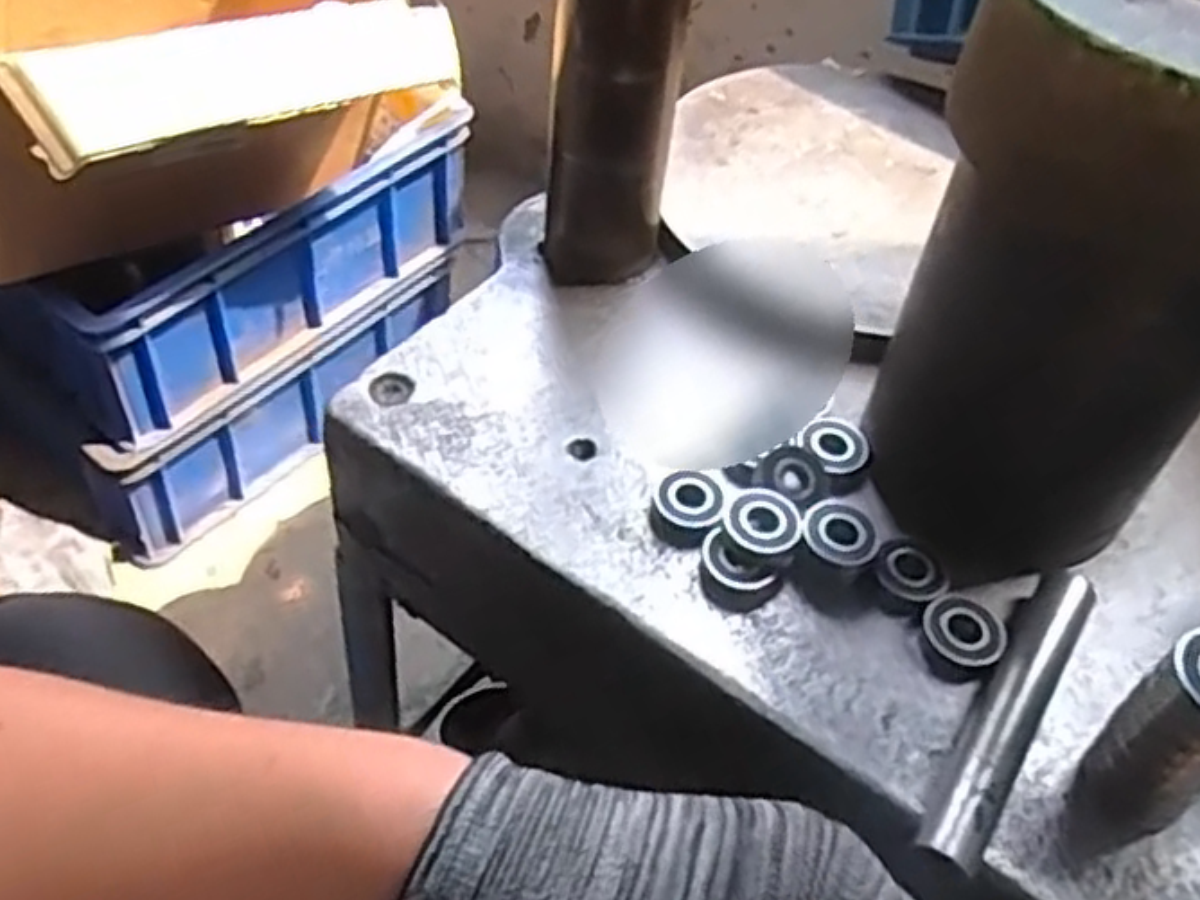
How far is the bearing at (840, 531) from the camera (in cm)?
50.8
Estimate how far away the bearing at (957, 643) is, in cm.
48.7
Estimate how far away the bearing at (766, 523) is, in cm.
50.6
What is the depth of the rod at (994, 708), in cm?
46.2
